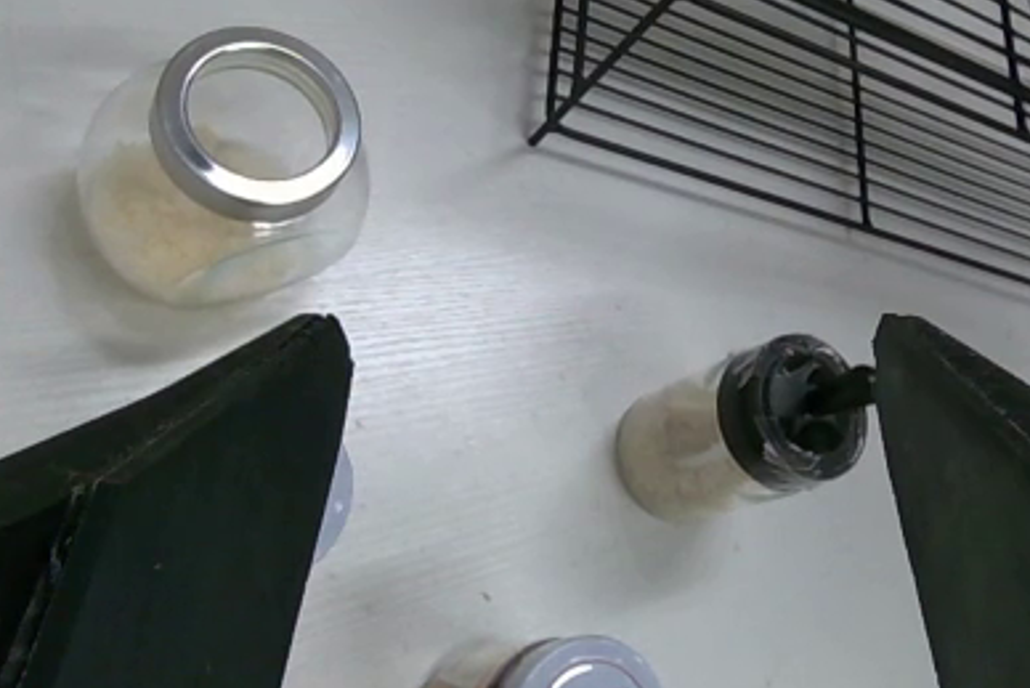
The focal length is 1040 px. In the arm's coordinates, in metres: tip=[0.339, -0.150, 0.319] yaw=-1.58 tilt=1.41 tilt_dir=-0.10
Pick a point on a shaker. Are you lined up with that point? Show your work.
Shaker: at (736, 426)
Where the gripper would land if lowered straight down: (218, 603)
Offset right in the picture ≈ 0.170 m
Offset up in the picture ≈ 0.070 m
Picture right, in the arm's axes = (cos(yaw), sin(yaw)) = (cos(-1.58), sin(-1.58)) = (-0.009, -1.000)
Picture up, in the arm's axes = (-sin(yaw), cos(yaw)) = (1.000, -0.009)
Move = offset right * picture right + offset up * picture up = 0.170 * (-0.009, -1.000) + 0.070 * (1.000, -0.009) = (0.068, -0.171) m
Goal = tip + move = (0.339, -0.150) + (0.068, -0.171) = (0.407, -0.321) m
Distance to move = sqrt(0.068^2 + (-0.171)^2) = 0.184 m
Lined up (within 0.02 m)? 0.184 >= 0.02, so no
